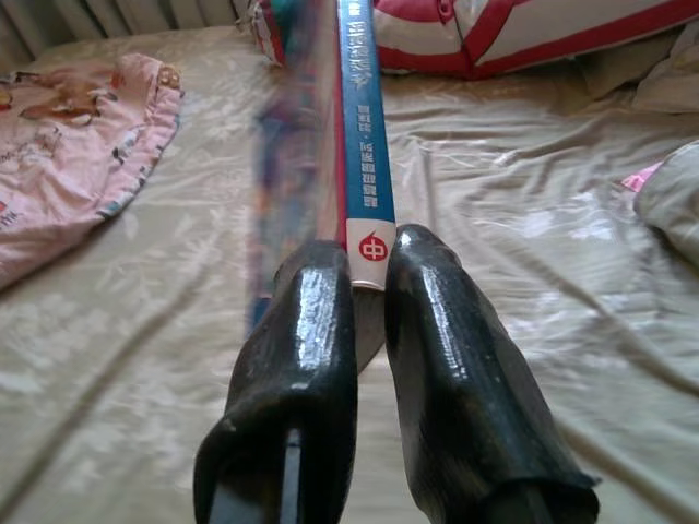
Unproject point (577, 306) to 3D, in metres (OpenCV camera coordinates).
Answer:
(0.239, 0.050, 0.443)

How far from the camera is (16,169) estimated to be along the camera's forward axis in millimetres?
774

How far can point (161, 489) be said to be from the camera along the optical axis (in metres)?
0.376

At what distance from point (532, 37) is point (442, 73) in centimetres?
17.6

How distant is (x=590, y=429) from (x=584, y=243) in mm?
238

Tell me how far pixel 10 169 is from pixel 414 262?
0.941m

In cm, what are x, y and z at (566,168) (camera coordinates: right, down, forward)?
(32.0, -12.9, 62.3)

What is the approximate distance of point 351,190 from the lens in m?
0.098

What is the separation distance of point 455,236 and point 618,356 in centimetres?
22.5

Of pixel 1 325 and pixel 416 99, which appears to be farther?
pixel 416 99

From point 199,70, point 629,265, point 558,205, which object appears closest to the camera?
point 629,265

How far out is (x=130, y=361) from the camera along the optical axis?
1.559ft

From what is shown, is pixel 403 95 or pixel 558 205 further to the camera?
pixel 403 95

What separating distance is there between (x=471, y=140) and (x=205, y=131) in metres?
0.496

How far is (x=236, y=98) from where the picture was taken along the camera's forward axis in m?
0.921

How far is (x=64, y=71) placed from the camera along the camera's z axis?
1063 millimetres

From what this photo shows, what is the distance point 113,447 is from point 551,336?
1.416 feet

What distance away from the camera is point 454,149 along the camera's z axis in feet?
2.265

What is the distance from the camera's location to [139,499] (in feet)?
1.223

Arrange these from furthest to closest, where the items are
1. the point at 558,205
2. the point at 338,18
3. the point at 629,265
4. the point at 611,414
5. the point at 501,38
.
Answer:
the point at 501,38 → the point at 558,205 → the point at 629,265 → the point at 611,414 → the point at 338,18

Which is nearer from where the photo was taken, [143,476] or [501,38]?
[143,476]

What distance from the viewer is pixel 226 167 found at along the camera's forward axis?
2.433 feet

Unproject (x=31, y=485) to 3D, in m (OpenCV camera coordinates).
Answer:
(-0.283, 0.205, 0.394)
